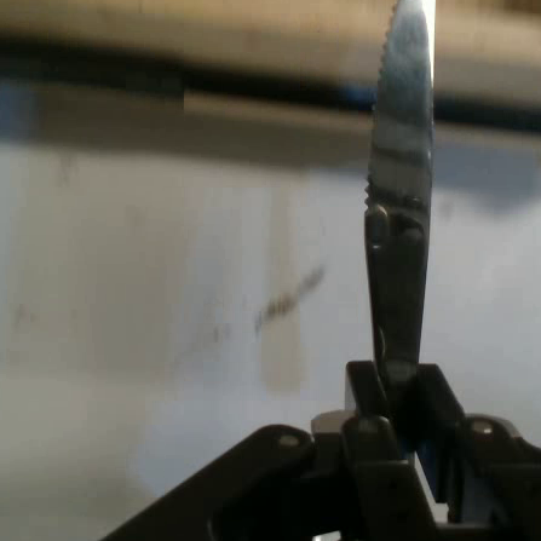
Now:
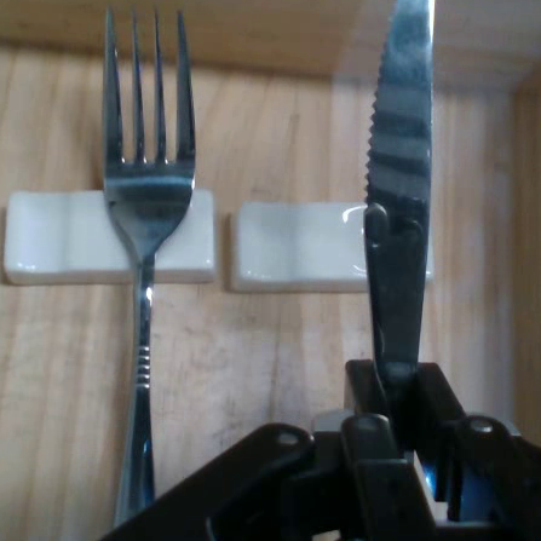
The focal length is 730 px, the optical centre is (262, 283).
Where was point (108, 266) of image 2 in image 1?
out of view
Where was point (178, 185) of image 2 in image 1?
out of view
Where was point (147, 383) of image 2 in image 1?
out of view
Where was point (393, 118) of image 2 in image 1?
moved
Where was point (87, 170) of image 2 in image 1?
out of view
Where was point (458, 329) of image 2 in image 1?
out of view
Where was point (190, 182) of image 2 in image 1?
out of view
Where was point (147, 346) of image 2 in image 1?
out of view
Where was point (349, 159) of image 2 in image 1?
out of view
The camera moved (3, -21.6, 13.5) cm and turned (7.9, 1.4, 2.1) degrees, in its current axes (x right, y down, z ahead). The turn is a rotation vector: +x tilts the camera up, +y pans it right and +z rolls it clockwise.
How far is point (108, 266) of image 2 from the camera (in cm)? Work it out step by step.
In image 1: out of view, so can't triangulate
Estimated depth ≈ 26.4 cm
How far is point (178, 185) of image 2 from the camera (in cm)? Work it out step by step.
In image 1: out of view, so can't triangulate
Estimated depth ≈ 26.7 cm
